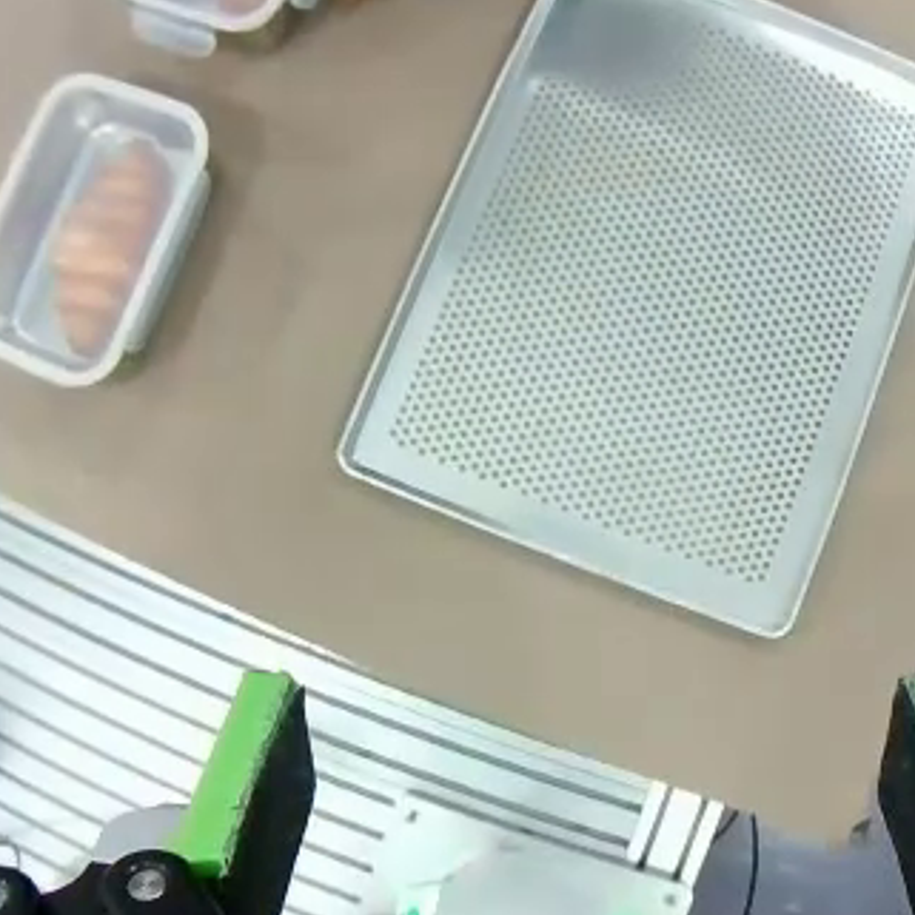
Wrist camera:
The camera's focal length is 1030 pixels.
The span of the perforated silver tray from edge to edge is 30.8 cm.
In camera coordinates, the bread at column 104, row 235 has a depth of 62.1 cm.
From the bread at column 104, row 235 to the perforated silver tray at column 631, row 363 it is 36.0 cm.
